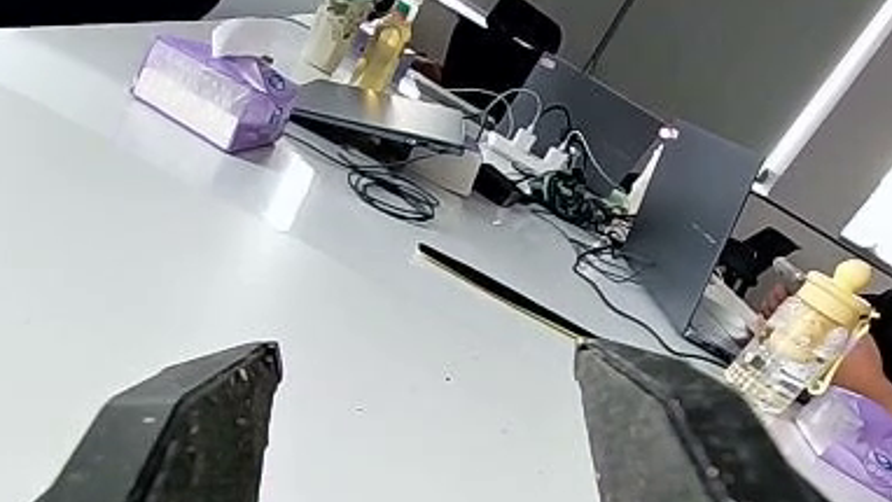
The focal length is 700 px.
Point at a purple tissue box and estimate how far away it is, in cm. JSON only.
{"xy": [232, 103], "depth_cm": 59.2}
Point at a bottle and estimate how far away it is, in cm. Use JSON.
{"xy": [792, 360], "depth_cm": 77.3}
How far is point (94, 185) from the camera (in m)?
0.422
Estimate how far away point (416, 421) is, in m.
0.385
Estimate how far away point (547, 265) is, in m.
0.864
